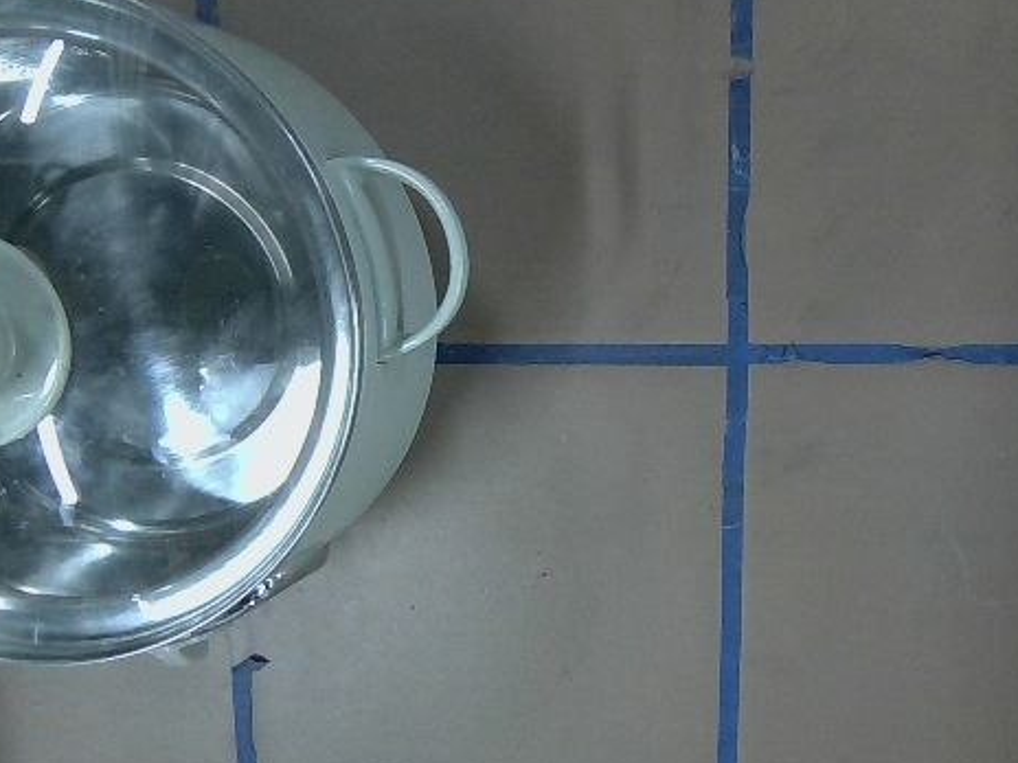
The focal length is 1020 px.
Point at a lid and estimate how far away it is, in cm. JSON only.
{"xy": [143, 319], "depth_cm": 44.9}
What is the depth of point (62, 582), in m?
0.40
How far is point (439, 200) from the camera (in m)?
0.35
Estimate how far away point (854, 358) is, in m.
0.48
